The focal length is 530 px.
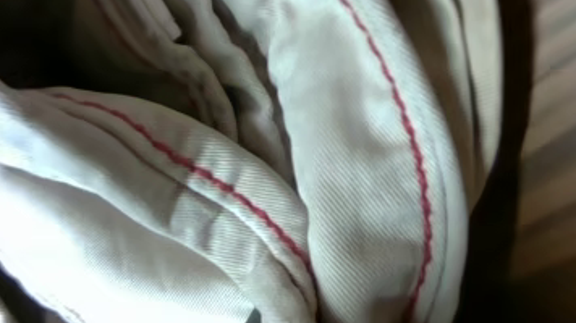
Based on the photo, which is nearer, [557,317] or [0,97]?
[557,317]

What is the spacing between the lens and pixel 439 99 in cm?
8.0

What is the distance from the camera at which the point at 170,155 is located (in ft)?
0.327

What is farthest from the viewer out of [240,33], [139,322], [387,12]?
[139,322]

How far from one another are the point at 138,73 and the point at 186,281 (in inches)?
1.74

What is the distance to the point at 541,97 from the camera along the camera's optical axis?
0.073m

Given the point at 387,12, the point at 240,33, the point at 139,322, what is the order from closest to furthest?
the point at 387,12 → the point at 240,33 → the point at 139,322

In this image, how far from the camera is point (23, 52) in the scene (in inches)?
4.83

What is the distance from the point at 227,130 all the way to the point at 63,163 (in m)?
0.033

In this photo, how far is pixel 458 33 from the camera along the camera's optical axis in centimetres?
7.7

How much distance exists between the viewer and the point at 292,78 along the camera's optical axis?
0.092m

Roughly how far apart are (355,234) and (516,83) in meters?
0.034

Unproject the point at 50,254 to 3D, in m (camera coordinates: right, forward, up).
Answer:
(-0.053, 0.123, -0.021)

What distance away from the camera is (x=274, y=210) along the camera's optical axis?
3.62 inches

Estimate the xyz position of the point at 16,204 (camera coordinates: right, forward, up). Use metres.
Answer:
(-0.059, 0.122, -0.009)

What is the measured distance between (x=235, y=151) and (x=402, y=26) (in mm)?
38

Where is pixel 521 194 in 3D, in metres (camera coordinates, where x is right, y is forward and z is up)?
(0.037, 0.079, -0.005)

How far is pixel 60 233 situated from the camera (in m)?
0.118

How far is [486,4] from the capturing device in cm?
7.4

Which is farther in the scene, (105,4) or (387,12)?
(105,4)

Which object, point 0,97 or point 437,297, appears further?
point 0,97

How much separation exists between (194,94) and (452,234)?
0.057 meters
